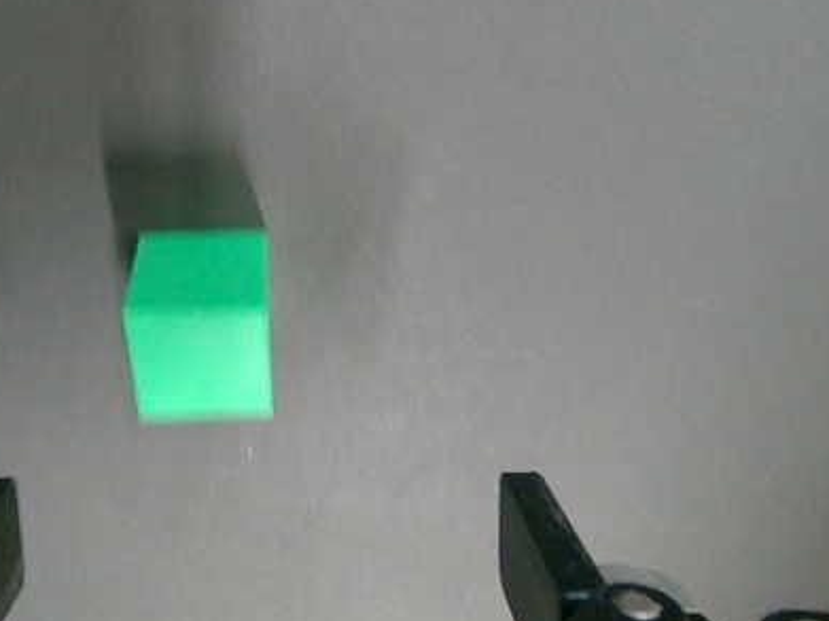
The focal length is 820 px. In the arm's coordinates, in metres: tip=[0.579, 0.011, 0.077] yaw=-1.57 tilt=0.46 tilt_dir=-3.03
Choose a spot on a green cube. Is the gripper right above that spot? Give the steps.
Green cube: pixel (196, 306)
Spot straight below the gripper: (260, 370)
Gap right in the image ~ -0.014 m
Gap up in the image ~ 0.019 m
Image right, in the arm's axes = (cos(yaw), sin(yaw)) = (cos(-1.57), sin(-1.57)) = (0.001, -1.000)
Image up, in the arm's axes = (-sin(yaw), cos(yaw)) = (1.000, 0.001)
Move = gap right * image right + gap up * image up = -0.014 * (0.001, -1.000) + 0.019 * (1.000, 0.001) = (0.019, 0.014) m
New position = tip + move = (0.579, 0.011) + (0.019, 0.014) = (0.598, 0.025) m
Length of the move = sqrt(0.019**2 + 0.014**2) = 0.024 m
Lined up (within 0.02 m)? 0.024 >= 0.02, so no
